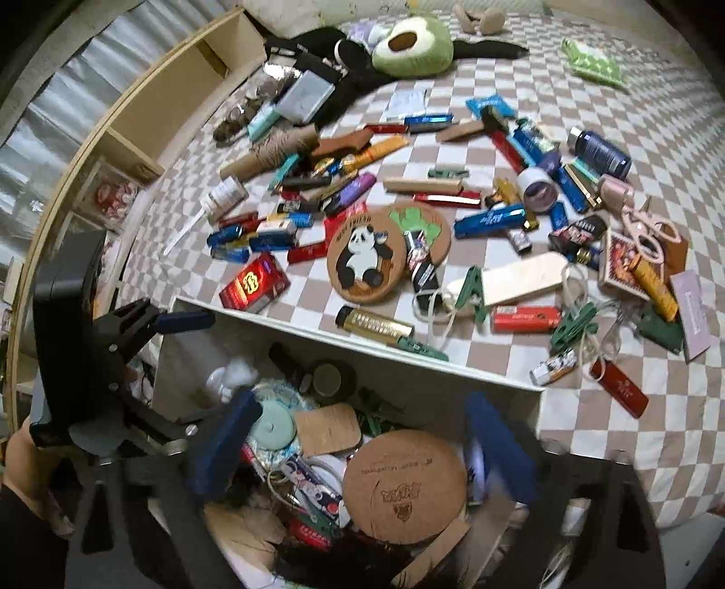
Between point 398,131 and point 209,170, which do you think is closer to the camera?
point 398,131

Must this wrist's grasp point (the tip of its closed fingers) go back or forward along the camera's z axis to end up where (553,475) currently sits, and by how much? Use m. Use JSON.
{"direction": "back", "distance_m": 0.070}

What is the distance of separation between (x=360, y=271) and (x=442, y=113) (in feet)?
0.993

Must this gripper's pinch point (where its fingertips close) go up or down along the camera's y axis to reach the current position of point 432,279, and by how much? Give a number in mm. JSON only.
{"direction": "up", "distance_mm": 68}

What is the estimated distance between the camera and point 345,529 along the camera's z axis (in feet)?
0.609

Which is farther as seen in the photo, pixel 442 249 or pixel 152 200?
pixel 152 200

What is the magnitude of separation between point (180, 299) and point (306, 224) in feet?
0.653

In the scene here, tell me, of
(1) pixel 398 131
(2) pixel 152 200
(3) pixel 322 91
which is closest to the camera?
(1) pixel 398 131

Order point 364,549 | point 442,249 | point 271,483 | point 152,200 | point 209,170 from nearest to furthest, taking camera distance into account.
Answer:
point 364,549 < point 271,483 < point 442,249 < point 209,170 < point 152,200

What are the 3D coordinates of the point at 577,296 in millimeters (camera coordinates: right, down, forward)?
(212, -15, 221)

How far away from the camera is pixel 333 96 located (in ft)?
1.363

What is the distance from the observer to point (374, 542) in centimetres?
17.1

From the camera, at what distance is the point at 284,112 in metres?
0.433

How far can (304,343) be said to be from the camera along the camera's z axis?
27.5 cm

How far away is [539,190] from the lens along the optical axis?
237 mm

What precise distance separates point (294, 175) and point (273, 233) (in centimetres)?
11.7

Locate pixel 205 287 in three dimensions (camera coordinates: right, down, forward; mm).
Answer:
(-251, -39, 387)

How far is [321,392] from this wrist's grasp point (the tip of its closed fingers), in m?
0.132

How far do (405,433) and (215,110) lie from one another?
1.020 m

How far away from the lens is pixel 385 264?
0.274m

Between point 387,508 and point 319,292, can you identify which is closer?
point 387,508

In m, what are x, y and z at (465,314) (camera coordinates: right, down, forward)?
(0.093, 0.002, 0.250)

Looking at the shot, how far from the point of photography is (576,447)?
6.89 inches

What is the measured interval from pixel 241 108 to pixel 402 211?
22.11 inches

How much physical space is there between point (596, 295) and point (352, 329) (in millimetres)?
259

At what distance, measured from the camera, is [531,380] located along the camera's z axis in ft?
0.702

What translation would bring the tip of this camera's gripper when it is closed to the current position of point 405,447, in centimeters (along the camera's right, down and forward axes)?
(3.0, 7.0, 7.0)
